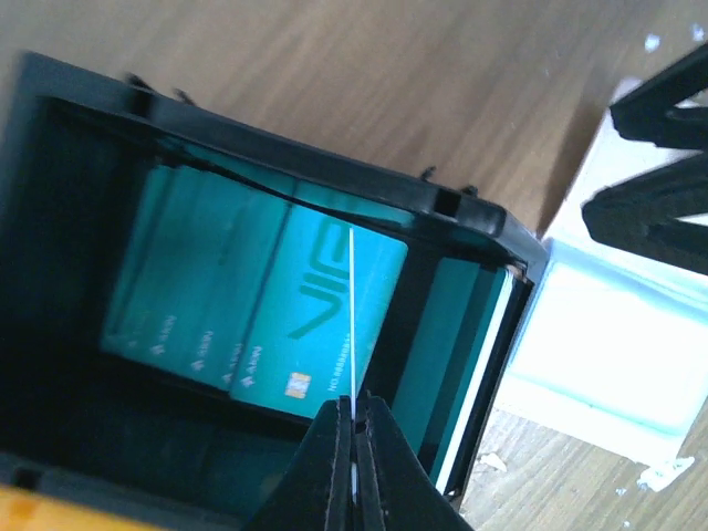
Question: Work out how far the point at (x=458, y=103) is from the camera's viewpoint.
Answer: About 19.9 cm.

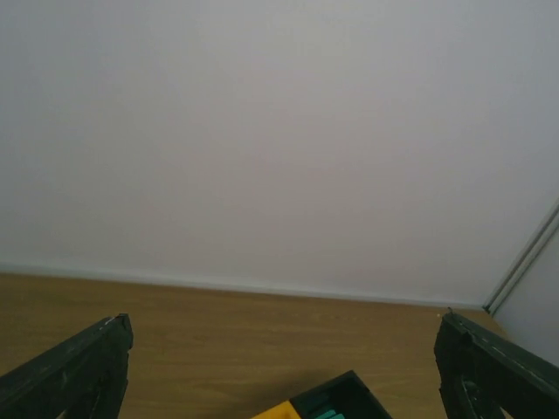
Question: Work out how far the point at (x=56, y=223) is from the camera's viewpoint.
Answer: About 59.4 cm.

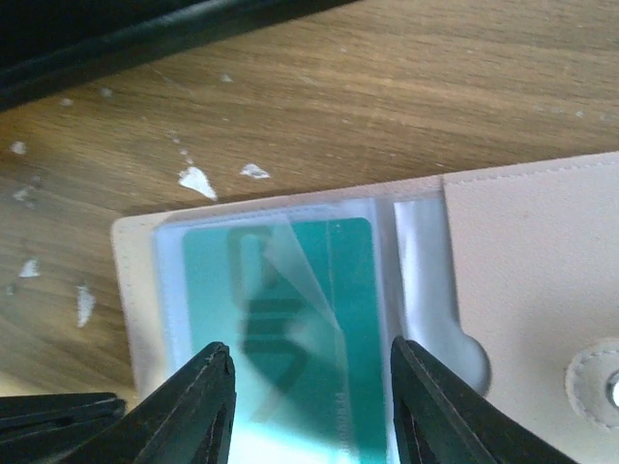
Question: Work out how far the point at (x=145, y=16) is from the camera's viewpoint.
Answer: About 8.3 cm.

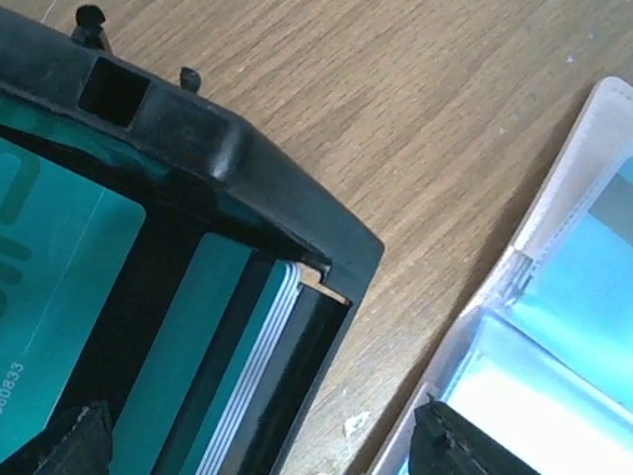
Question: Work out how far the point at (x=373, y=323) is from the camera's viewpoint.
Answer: About 16.0 cm.

